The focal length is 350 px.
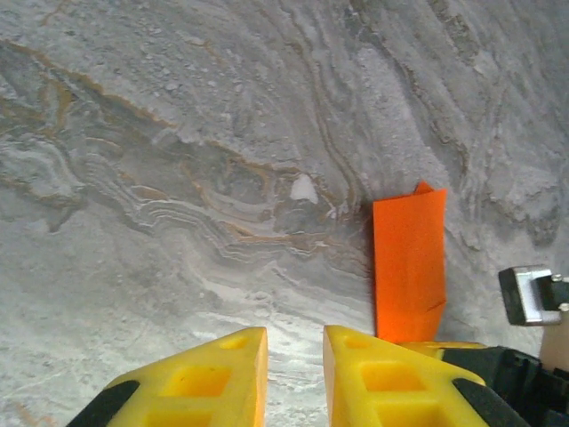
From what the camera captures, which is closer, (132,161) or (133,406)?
(133,406)

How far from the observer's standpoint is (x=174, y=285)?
173mm

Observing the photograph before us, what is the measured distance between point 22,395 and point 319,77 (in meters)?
0.227

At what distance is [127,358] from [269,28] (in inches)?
7.78

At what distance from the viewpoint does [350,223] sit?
245 mm

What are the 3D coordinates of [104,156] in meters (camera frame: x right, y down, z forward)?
(-0.083, -0.026, 0.157)

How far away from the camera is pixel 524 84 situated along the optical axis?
43.1 cm

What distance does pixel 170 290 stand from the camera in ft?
0.562

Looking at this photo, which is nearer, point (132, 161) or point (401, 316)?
point (132, 161)

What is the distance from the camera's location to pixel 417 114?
0.296m

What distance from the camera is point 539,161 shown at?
0.446 metres

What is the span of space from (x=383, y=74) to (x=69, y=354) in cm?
26.9

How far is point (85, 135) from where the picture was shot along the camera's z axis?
0.501ft

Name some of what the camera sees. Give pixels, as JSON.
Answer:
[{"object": "table", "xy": [268, 342]}]

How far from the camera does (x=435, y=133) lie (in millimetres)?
311

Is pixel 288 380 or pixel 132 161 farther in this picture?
pixel 288 380

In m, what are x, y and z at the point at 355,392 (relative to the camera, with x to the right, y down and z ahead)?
(0.011, 0.031, 0.059)

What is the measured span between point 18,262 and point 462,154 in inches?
13.74
